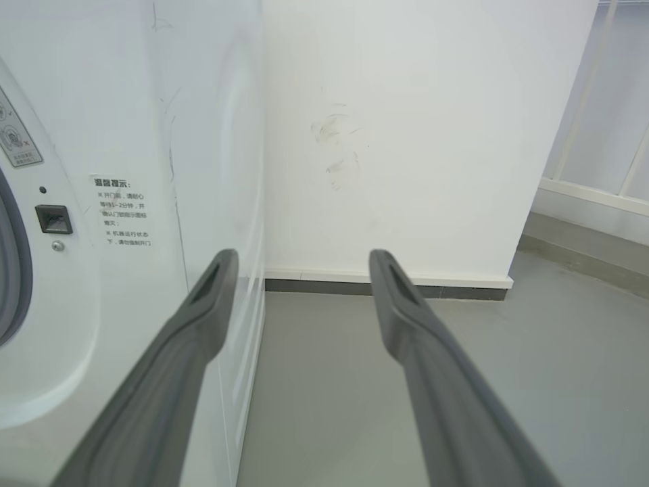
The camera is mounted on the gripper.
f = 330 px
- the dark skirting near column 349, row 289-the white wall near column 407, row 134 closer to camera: the white wall
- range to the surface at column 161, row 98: 7.3 inches
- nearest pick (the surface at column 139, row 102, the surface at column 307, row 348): the surface at column 139, row 102
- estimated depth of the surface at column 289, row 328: 33.4 inches
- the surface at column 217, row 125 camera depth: 12.1 inches
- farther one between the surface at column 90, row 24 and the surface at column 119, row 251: the surface at column 119, row 251
